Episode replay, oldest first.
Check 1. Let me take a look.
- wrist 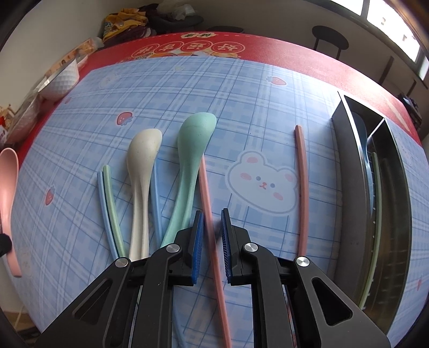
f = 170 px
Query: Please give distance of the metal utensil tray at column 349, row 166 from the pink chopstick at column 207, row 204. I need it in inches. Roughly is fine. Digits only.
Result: 6
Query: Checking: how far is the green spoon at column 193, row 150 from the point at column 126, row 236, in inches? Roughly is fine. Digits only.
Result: 4
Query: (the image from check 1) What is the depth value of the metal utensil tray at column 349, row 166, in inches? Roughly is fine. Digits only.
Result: 5
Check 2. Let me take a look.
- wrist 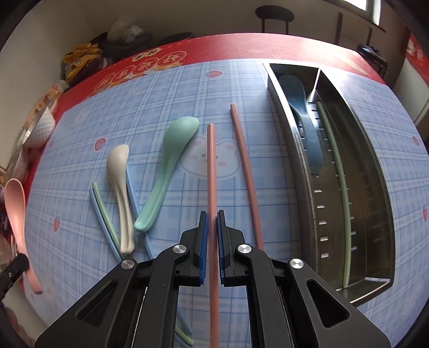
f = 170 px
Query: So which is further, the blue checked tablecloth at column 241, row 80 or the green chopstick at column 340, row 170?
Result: blue checked tablecloth
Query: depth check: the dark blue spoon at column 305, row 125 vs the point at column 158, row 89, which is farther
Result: point at column 158, row 89
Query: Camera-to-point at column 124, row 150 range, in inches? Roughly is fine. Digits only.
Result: 7
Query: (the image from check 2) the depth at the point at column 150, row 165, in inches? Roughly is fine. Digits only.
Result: 7
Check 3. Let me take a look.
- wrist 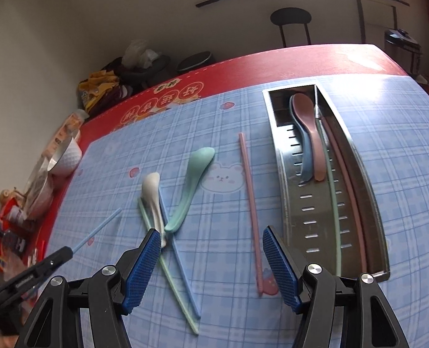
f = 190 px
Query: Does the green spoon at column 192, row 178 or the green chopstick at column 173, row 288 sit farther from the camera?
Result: green spoon
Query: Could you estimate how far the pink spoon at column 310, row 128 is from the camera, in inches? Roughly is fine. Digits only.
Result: 9
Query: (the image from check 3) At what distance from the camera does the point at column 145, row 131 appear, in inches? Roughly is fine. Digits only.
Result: 17
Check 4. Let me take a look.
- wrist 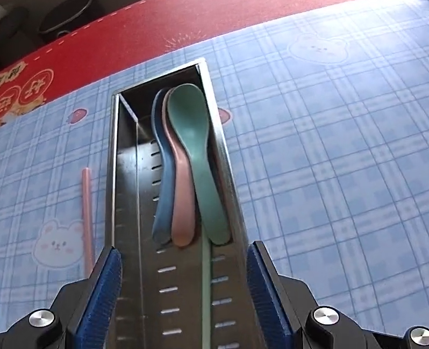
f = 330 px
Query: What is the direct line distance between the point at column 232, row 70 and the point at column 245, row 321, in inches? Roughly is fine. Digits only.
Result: 10
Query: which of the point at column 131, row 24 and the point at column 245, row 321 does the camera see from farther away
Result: point at column 131, row 24
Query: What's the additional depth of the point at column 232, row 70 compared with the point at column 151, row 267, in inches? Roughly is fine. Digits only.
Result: 4
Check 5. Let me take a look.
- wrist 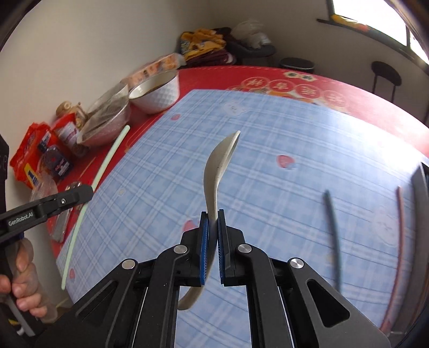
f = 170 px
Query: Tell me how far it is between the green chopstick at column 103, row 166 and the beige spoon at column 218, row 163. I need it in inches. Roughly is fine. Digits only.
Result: 6
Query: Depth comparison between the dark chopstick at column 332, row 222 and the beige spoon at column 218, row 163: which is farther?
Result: dark chopstick
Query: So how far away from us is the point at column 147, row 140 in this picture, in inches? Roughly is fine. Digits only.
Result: 13
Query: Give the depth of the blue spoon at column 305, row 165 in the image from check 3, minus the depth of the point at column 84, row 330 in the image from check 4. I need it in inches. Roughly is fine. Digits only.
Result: 5
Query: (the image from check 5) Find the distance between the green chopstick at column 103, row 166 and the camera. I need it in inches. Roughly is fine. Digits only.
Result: 7
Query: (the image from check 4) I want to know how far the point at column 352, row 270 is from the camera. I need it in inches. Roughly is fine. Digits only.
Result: 8
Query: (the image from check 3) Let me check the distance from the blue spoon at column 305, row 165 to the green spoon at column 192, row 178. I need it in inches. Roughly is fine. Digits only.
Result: 6
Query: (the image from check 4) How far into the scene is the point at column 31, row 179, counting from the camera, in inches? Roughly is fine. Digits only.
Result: 13
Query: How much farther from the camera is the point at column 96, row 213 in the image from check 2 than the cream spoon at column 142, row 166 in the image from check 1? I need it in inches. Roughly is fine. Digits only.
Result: 1
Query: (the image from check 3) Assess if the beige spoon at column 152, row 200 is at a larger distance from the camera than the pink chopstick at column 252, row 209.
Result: Yep
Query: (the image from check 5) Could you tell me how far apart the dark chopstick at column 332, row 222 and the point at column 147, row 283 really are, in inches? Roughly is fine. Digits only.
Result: 8
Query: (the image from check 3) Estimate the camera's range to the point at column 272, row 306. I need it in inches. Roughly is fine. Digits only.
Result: 6
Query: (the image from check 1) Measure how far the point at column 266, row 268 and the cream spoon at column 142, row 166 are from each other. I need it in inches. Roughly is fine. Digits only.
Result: 5
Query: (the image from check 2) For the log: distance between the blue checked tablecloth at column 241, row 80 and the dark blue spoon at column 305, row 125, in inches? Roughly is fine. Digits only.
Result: 5
